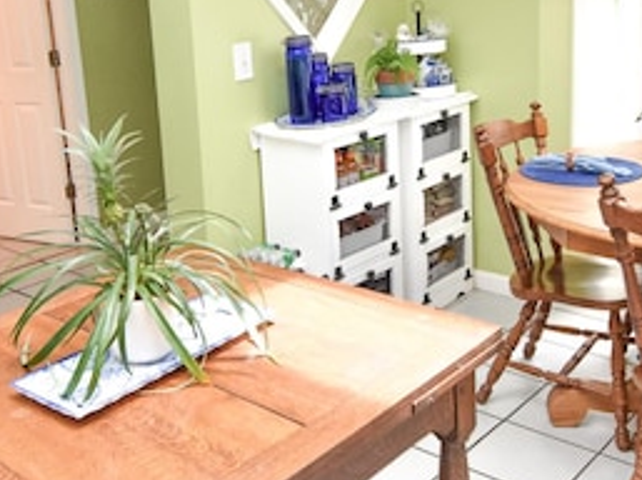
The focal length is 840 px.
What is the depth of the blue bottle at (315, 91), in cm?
311.7
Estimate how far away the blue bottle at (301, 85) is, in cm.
311.9
